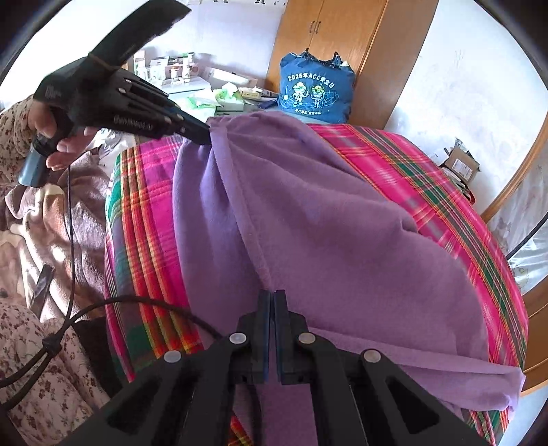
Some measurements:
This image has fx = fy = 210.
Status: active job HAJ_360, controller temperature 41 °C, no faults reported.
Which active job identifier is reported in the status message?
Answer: HAJ_360
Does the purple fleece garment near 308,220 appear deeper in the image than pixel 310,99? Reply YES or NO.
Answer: NO
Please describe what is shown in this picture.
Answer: A black gripper at the left holds part of a purple garment spread over a plaid cloth, with another black gripper in the foreground and a blue patterned bag in the background.
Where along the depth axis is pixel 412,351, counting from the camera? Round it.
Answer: About 14 cm
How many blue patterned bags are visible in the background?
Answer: One blue bag.
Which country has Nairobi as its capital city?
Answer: Kenya.
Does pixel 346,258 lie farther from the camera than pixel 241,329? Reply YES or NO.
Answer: YES
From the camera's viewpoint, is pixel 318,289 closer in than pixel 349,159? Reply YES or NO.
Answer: YES
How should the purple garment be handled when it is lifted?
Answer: It should be gripped securely by a fold of the fabric and lifted slowly to avoid snagging.
